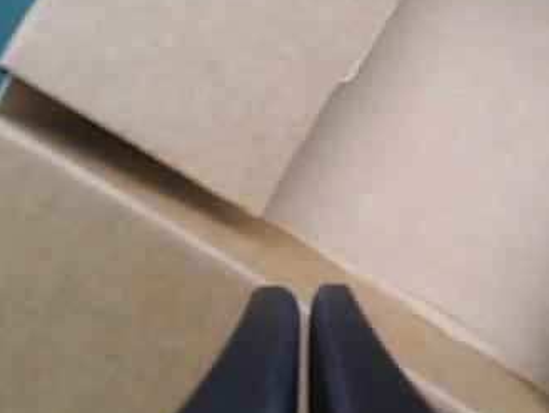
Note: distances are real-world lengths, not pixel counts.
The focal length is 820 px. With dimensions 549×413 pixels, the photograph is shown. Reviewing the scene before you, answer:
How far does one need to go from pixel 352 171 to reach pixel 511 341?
9.3 cm

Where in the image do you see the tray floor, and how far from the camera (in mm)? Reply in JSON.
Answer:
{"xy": [509, 134], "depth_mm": 348}

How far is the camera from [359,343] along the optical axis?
0.103m

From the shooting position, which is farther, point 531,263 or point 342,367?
point 531,263

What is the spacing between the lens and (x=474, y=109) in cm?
34.9

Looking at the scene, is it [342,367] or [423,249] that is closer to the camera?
[342,367]

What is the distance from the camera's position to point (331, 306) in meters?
0.113

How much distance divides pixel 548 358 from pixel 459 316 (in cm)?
3.8

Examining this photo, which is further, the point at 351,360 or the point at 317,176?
the point at 317,176

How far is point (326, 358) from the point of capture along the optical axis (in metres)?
0.099

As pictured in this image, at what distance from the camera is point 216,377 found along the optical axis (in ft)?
0.309

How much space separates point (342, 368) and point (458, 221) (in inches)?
10.17

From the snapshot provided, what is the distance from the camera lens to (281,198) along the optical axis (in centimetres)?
34.8

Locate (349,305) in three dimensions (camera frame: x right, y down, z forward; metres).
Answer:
(0.010, 0.013, 0.111)

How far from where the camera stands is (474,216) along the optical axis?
344 mm

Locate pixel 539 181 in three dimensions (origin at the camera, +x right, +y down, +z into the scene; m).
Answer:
(0.111, -0.011, 0.345)

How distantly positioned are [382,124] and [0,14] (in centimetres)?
17.6

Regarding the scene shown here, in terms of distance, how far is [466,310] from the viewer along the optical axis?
34.0cm
